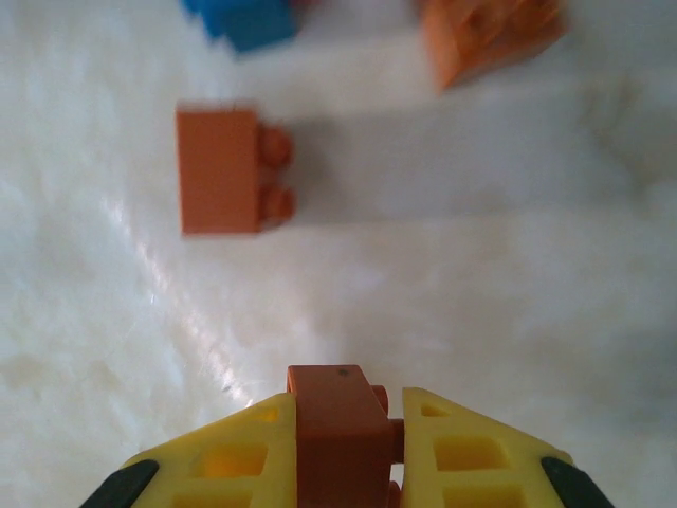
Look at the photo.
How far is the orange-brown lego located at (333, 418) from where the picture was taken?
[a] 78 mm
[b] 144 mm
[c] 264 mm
[a]
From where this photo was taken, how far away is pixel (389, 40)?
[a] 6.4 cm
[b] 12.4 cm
[b]
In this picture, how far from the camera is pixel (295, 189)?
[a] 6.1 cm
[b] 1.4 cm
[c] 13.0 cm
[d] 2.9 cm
[c]
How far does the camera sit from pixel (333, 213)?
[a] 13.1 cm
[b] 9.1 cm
[a]
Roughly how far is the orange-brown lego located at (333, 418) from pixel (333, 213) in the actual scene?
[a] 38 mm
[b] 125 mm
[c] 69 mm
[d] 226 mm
[c]
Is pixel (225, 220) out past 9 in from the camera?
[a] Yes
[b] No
[b]
